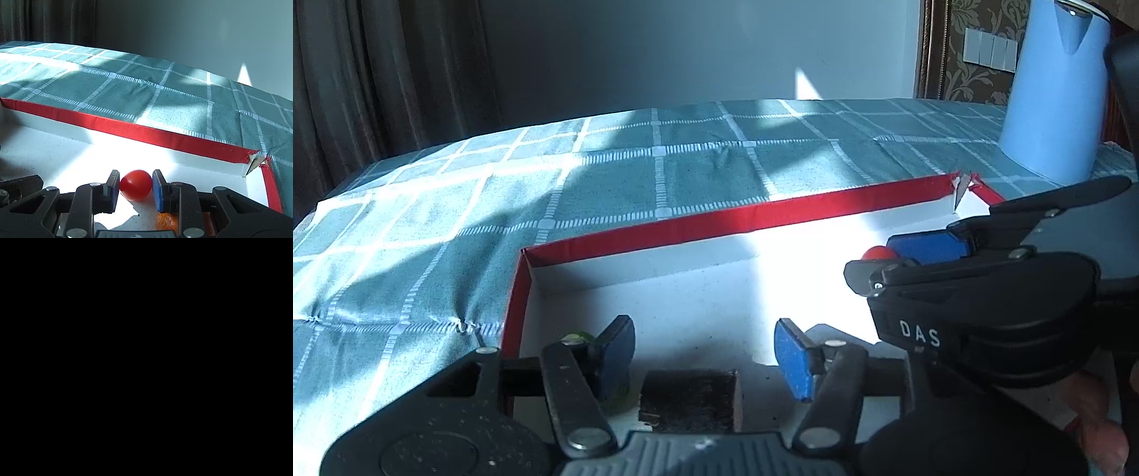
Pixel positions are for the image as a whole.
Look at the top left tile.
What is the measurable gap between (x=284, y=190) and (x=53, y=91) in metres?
0.360

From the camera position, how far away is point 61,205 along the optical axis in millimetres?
78

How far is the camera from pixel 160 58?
1036mm

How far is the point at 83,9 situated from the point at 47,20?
31.2cm

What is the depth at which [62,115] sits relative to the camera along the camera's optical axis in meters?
0.202

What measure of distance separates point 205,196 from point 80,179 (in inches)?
4.80

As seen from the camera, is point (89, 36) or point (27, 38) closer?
point (27, 38)

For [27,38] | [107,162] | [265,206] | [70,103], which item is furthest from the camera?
[27,38]

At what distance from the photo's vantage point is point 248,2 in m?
0.689

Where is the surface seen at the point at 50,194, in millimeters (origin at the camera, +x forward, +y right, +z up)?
(78, -43, -34)

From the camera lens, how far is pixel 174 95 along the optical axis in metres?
0.335

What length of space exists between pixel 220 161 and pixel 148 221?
97 mm

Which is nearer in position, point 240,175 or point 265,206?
point 265,206

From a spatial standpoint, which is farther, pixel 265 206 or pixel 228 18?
pixel 228 18

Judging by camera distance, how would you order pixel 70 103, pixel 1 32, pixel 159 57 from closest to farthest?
pixel 70 103
pixel 1 32
pixel 159 57

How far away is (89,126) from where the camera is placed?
202 mm

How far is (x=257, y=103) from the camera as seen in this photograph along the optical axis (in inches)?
14.68

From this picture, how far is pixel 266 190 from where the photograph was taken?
15.8 centimetres

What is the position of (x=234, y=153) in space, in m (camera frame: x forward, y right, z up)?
(0.191, 0.092, -0.035)

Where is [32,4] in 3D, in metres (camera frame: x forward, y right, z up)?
(0.734, -0.538, 0.565)

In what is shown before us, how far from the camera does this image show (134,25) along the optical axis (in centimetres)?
102.2

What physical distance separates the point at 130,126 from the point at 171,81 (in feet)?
0.704

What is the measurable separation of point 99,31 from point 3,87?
99.1 cm
